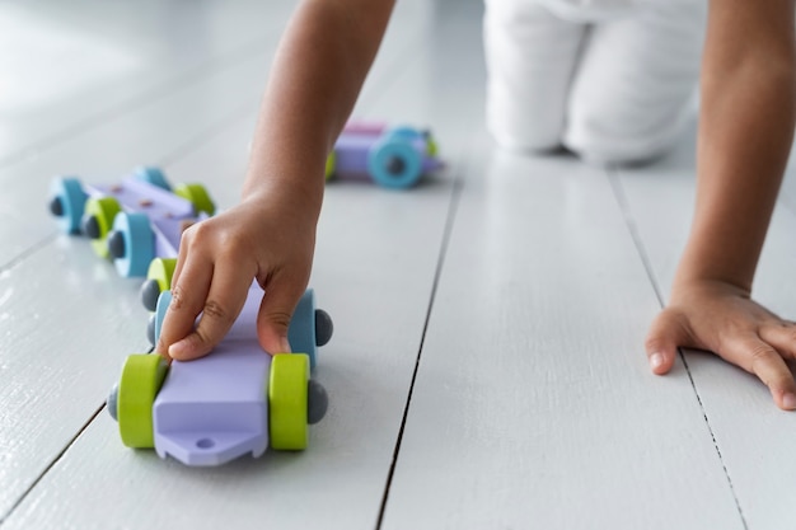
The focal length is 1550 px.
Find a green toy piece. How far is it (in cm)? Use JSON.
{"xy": [289, 400], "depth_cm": 68.0}
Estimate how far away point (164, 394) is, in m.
0.68
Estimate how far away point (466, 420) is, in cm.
73.3
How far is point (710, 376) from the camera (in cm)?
78.8
